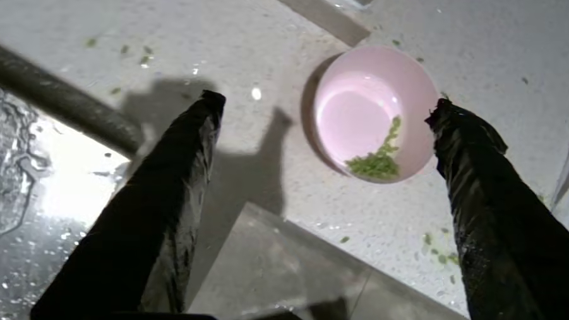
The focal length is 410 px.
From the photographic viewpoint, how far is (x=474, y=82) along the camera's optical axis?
1.511ft

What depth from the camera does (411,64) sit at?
1.405ft

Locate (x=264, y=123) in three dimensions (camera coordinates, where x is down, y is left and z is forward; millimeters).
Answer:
(-34, 19, 384)

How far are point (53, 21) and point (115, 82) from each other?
7.2 cm

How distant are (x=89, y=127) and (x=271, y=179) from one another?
0.166m

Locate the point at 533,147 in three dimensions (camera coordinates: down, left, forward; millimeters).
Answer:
(-15, -286, 472)

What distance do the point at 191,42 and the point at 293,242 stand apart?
0.205 meters

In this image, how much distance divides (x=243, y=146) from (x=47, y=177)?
16.4 centimetres

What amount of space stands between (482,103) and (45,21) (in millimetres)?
443

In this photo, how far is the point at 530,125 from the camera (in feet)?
1.561

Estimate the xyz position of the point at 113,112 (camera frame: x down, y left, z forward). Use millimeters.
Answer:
(-40, 146, 349)

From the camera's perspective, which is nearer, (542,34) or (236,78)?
(236,78)

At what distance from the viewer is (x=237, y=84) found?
380 mm

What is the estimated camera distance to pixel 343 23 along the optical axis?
38.3 centimetres

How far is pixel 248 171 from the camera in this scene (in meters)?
0.375

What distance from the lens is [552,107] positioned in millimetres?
487

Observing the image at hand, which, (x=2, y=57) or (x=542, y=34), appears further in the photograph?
(x=542, y=34)

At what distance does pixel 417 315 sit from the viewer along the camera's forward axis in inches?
16.17

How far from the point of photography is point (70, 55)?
0.342 m

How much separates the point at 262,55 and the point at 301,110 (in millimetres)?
64

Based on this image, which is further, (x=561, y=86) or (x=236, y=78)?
(x=561, y=86)
